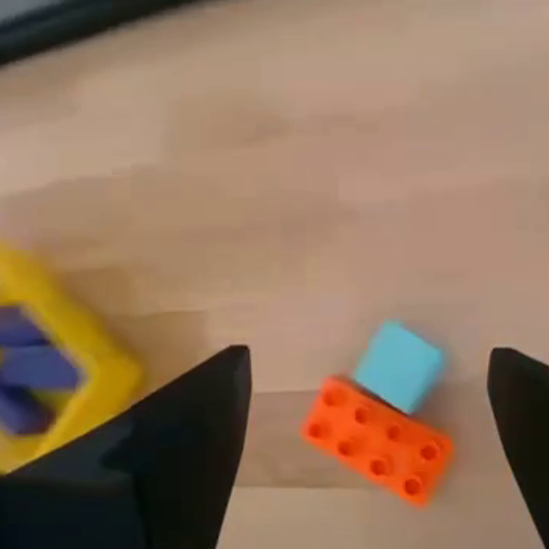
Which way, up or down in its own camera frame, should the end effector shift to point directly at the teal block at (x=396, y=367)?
Down.
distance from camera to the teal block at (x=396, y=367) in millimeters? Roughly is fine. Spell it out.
Two hundred eighteen millimetres.
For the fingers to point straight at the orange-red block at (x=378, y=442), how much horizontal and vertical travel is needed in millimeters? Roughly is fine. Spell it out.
Right eleven millimetres / down ninety-three millimetres.
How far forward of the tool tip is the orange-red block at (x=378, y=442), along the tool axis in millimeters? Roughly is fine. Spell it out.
Eighty-nine millimetres.
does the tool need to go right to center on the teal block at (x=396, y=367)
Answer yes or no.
Yes.
